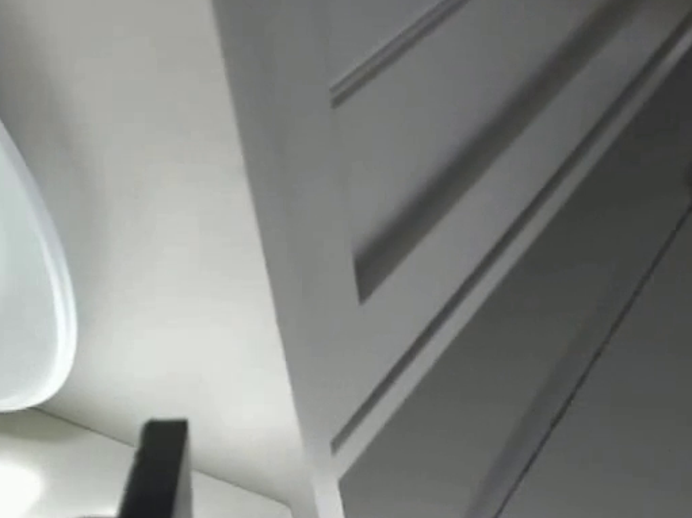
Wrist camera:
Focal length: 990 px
Input: Could you check if the spot at pixel (610, 319) is closer to the camera than 100 cm? True or false?
Output: true
Input: Estimate the real-world distance between the spot at pixel (603, 304) and the spot at pixel (137, 295). Measure in cm. Reply in plain English.
Output: The distance is about 51.9 cm.
Input: From the spot at pixel (451, 442), how far is the spot at pixel (610, 319), in cm? Reply in plain English.
Output: Around 16.7 cm, point to point.
Input: How far does the spot at pixel (259, 131) lie from the point of view of this shot, in cm? Reply in plain English.
Output: It's 24.0 cm away.
Input: How much is the distance from the spot at pixel (393, 48) to the spot at pixel (259, 131), in cm? Reply in plain English.
Output: approx 10.1 cm
Input: Checking: how far is the spot at pixel (137, 295) from my camera right now, in cm? Reply in plain English.
Output: Around 28.3 cm.
Input: Of the spot at pixel (451, 442) and the spot at pixel (393, 48), is the latter farther from the camera? True or false?
Output: false
